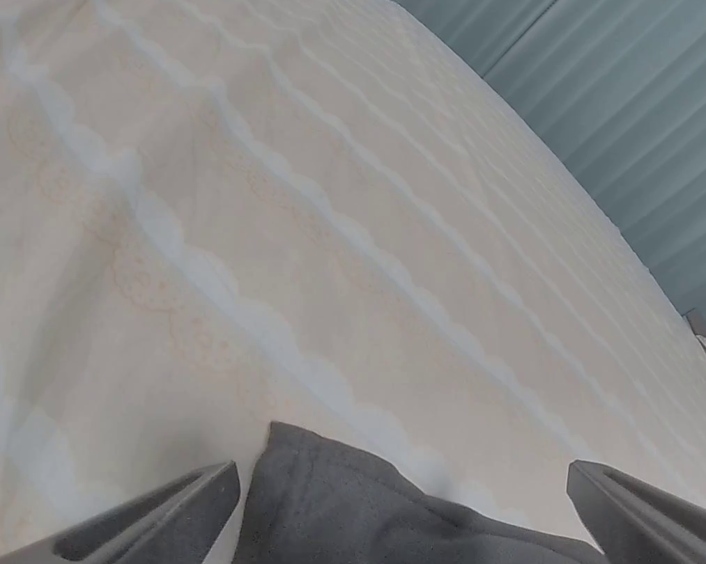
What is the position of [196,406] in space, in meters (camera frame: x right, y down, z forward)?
(-0.048, 0.037, 0.102)

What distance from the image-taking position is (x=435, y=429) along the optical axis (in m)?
0.144

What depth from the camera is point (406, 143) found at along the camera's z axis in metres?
0.289

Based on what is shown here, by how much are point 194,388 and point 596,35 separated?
59.12 inches

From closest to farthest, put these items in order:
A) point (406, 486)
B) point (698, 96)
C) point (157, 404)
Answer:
point (157, 404) → point (406, 486) → point (698, 96)

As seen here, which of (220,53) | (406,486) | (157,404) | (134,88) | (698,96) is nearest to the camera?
(157,404)

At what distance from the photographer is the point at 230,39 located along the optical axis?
23.5cm

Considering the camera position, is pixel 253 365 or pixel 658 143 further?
pixel 658 143

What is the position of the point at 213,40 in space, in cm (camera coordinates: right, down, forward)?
(-10.2, -16.9, 22.2)

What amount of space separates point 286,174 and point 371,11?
2.015 feet

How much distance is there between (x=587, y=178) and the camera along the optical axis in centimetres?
118.6

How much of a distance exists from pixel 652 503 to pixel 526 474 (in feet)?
0.390

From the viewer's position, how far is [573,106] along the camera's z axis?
1093 millimetres

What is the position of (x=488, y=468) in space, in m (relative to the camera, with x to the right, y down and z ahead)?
(0.061, 0.086, 0.147)

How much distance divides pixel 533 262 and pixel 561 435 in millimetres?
167

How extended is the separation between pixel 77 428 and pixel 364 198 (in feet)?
0.571

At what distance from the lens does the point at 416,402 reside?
14.8 centimetres

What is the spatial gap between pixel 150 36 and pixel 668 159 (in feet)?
5.096

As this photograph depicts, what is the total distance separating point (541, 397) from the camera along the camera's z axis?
19.9cm

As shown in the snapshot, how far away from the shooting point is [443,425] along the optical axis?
148 mm

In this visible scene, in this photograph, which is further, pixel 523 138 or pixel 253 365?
pixel 523 138

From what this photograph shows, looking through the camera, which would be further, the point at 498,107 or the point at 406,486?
the point at 498,107

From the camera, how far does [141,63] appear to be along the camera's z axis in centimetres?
16.9
